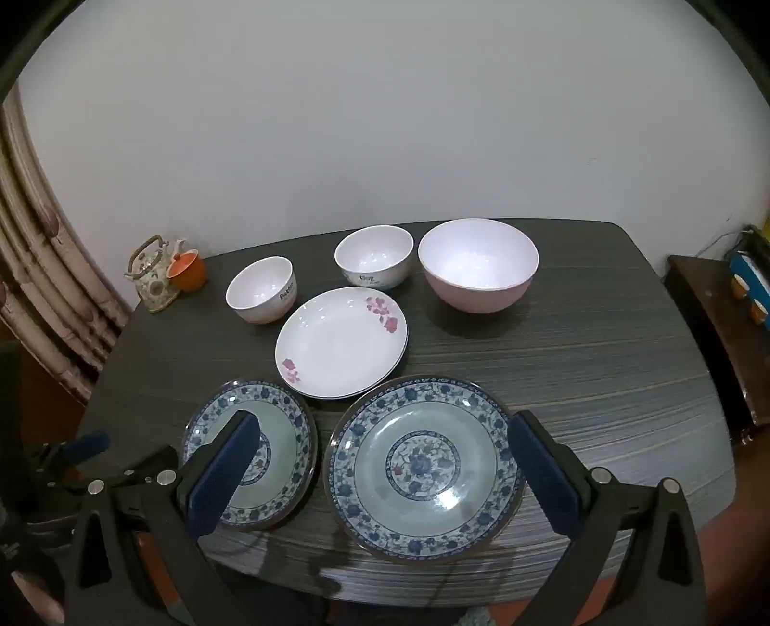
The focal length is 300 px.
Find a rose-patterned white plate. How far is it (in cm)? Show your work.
Location: (338, 346)
Edge pixels: (284, 380), (398, 306)
Span in pixels = √((398 - 284)² + (380 - 306)²) = 136 px
Physical span ≈ 16.1 cm
Depth = focal length × physical span / span in pixels = 300 × 16.1 / 136 = 35.5 cm
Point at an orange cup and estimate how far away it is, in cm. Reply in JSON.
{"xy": [186, 272], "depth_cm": 47.7}
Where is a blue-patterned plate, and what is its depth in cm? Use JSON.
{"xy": [423, 479], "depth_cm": 24.7}
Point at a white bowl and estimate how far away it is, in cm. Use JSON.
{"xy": [373, 257], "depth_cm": 43.8}
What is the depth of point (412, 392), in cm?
29.6
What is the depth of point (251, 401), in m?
0.326
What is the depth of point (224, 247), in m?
0.589
